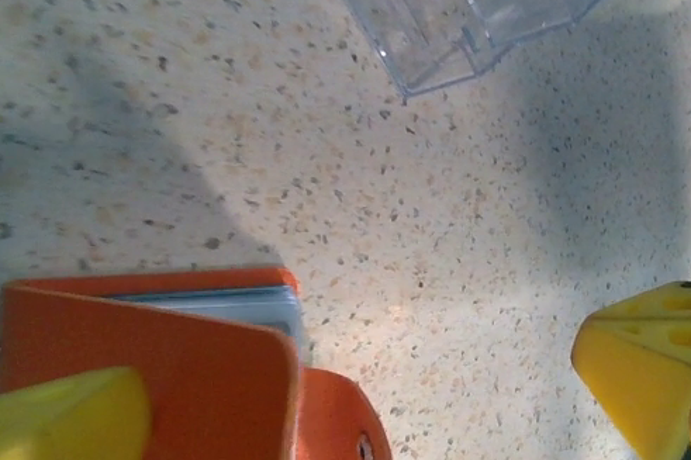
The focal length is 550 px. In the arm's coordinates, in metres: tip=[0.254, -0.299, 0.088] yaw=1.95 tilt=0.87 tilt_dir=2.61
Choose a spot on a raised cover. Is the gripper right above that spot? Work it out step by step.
Raised cover: pixel (172, 405)
Going straight down, the gripper lands at: (237, 330)
Error right in the image ≈ -0.032 m
Error up in the image ≈ 0.001 m
Image right, in the arm's axes = (cos(yaw), sin(yaw)) = (cos(1.95), sin(1.95)) = (-0.370, 0.929)
Image up, in the arm's axes = (-sin(yaw), cos(yaw)) = (-0.929, -0.370)
Move = error right * image right + error up * image up = -0.032 * (-0.370, 0.929) + 0.001 * (-0.929, -0.370) = (0.011, -0.030) m
New position = tip + move = (0.254, -0.299) + (0.011, -0.030) = (0.265, -0.329) m
Distance to move = sqrt(0.011^2 + (-0.030)^2) = 0.032 m
Lined up (within 0.02 m)? 0.032 >= 0.02, so no
